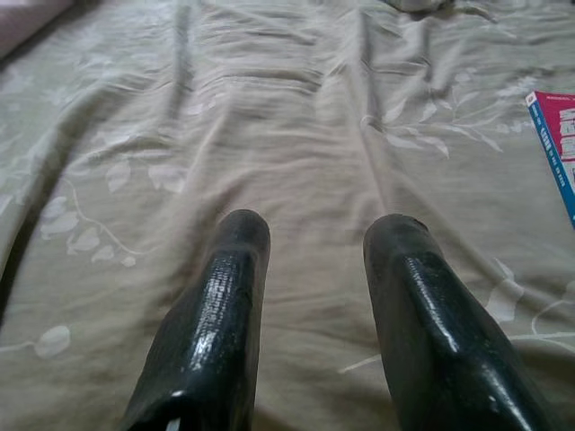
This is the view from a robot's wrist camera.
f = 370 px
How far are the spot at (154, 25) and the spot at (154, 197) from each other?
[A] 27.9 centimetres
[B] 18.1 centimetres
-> A
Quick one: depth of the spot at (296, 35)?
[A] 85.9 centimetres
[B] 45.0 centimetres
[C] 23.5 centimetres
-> B
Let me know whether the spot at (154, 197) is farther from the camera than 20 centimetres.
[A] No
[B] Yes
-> B
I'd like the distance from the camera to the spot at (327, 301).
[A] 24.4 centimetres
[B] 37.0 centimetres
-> A
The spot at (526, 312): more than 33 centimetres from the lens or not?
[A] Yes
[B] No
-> B
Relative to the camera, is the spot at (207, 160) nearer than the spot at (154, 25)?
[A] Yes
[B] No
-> A
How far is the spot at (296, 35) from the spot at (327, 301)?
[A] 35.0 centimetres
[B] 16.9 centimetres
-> A
